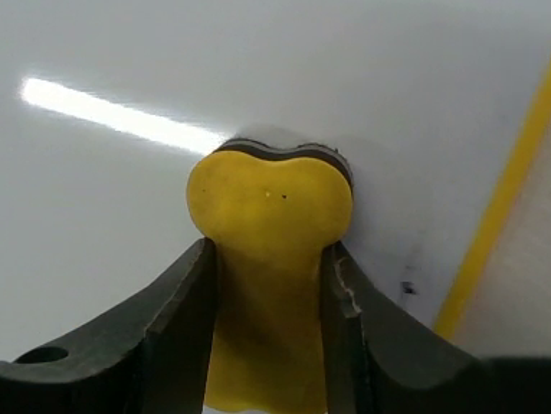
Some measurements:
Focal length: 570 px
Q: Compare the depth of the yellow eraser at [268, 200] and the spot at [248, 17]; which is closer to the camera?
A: yellow eraser at [268, 200]
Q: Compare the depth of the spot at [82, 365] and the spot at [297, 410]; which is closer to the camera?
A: spot at [82, 365]
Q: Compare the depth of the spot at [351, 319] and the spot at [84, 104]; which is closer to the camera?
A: spot at [351, 319]
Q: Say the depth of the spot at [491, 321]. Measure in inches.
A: 6.0
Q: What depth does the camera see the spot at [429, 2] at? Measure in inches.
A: 5.9
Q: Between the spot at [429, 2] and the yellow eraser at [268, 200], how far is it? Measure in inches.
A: 2.8
